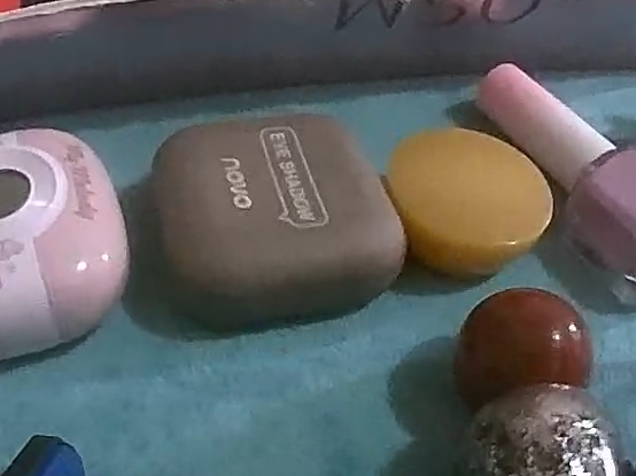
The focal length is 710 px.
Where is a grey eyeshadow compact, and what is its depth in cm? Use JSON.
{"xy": [279, 221], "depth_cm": 13.7}
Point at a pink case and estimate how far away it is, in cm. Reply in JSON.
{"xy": [15, 242], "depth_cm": 11.8}
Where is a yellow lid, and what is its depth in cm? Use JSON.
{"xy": [471, 204], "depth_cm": 15.0}
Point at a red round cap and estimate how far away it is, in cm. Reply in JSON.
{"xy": [524, 344], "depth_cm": 12.1}
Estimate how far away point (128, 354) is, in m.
0.133
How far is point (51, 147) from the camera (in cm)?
13.5
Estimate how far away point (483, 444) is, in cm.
11.0
